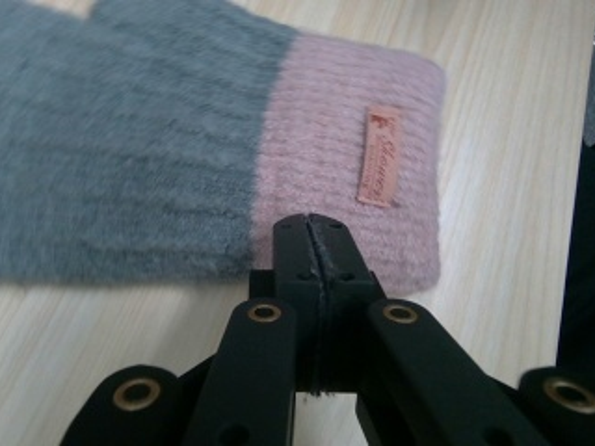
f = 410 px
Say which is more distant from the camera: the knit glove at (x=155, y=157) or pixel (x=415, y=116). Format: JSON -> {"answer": "pixel (x=415, y=116)"}
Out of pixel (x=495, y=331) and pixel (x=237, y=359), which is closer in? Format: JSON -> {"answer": "pixel (x=237, y=359)"}
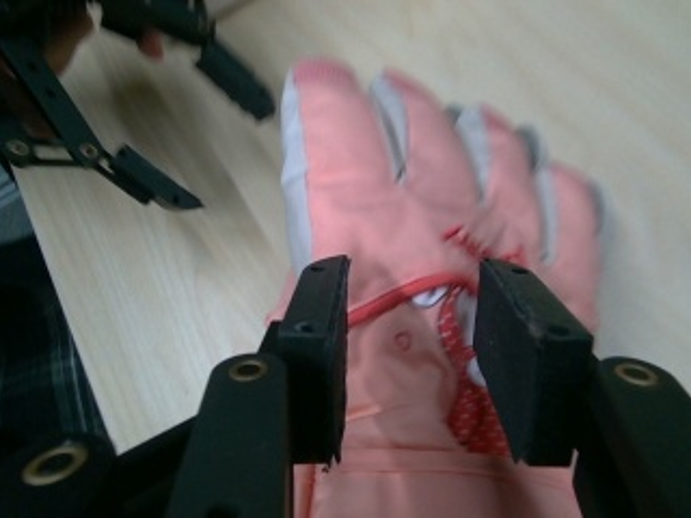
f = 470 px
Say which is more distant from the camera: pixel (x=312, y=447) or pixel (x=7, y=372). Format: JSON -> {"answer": "pixel (x=7, y=372)"}
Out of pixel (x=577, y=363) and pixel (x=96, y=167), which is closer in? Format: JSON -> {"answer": "pixel (x=577, y=363)"}
